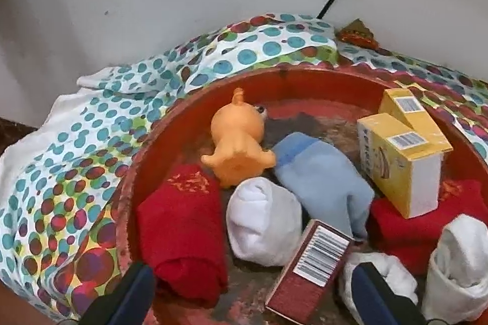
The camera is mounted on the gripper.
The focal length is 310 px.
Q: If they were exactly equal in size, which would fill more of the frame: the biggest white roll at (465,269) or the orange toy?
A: the biggest white roll
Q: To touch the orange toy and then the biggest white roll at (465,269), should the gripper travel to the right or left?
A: right
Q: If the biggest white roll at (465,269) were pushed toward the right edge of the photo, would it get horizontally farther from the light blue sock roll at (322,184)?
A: yes
